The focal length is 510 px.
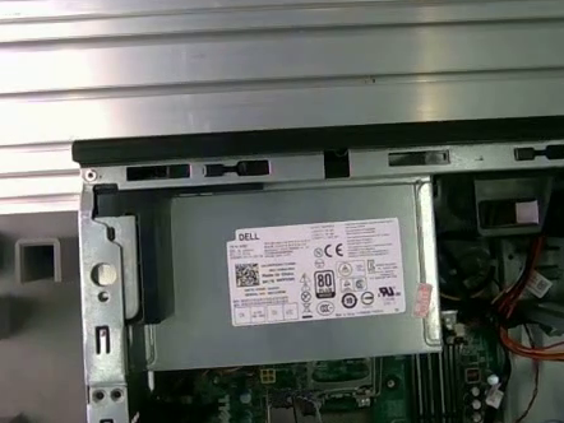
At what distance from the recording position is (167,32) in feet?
1.255

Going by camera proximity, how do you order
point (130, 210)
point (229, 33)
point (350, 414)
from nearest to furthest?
point (130, 210) < point (350, 414) < point (229, 33)

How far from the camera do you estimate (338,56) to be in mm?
390

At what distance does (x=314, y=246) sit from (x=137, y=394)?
0.333 ft

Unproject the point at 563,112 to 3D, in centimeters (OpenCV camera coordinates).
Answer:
(21.8, -7.7, 39.7)

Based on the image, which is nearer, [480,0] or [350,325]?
[350,325]

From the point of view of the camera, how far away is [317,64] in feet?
1.274

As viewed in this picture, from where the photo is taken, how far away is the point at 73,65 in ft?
1.238

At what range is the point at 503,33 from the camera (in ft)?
1.304

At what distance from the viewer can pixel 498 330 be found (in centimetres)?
34.0

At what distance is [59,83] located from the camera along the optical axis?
376 mm

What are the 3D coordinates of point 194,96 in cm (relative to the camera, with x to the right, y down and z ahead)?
(-6.7, -8.8, 38.2)

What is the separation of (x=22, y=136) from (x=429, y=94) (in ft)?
1.025

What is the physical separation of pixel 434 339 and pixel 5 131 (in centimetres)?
33.5

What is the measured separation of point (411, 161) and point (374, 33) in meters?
0.208

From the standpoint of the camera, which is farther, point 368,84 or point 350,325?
point 368,84

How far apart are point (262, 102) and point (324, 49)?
6.4cm

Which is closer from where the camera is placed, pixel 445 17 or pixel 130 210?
pixel 130 210

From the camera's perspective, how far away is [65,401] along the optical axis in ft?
1.191

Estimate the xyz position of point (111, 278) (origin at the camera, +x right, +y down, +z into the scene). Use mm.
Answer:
(-71, 28, 206)

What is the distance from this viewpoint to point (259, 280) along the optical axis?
22.3 centimetres

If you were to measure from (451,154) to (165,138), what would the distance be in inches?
4.83

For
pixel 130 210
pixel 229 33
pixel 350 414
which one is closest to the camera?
pixel 130 210
